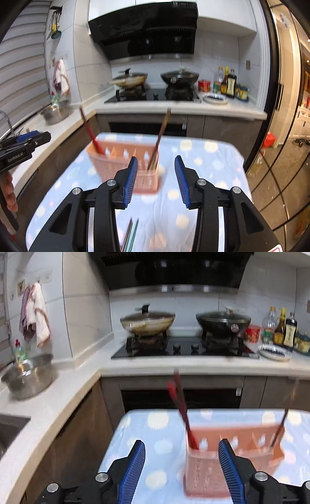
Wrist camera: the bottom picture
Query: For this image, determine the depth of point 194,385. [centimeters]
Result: Depth: 78.4 cm.
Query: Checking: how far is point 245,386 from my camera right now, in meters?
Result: Roughly 0.758 m.
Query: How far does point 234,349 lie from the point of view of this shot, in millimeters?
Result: The depth is 897 mm.
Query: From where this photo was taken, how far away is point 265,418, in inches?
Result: About 17.9 in from the camera.
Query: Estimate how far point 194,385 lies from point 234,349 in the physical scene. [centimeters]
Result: Somewhere around 34.3 cm.
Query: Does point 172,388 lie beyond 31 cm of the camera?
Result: no
